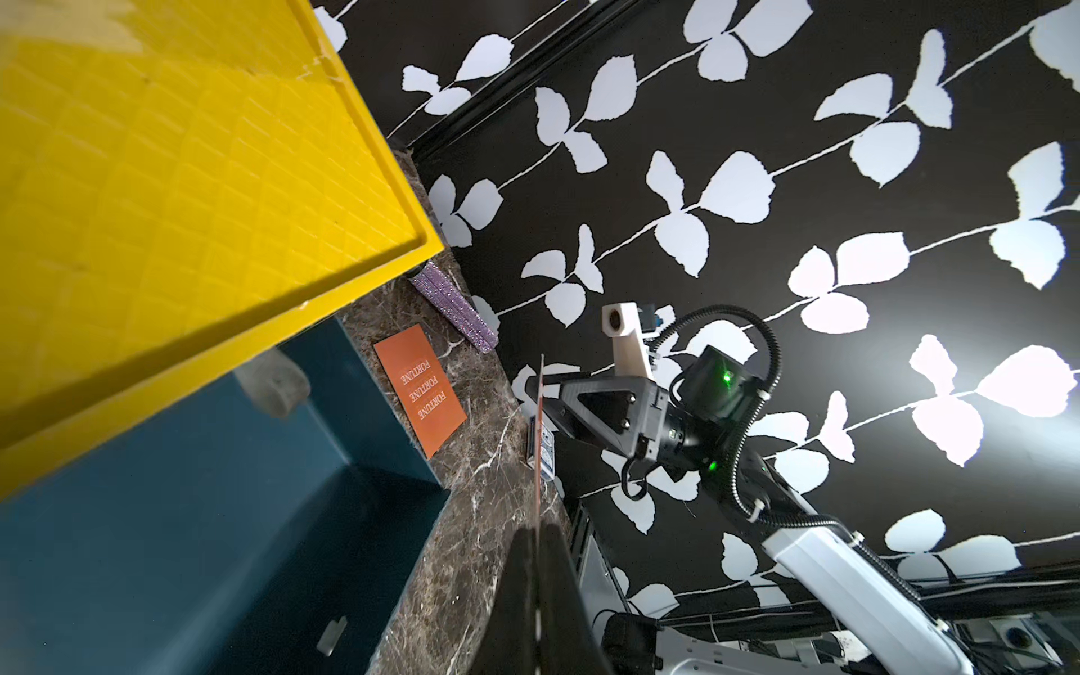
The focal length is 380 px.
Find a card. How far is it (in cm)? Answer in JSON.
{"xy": [406, 355], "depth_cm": 48.1}
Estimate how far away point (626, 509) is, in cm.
76.5
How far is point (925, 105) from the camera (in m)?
0.51
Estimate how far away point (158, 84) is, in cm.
10.1
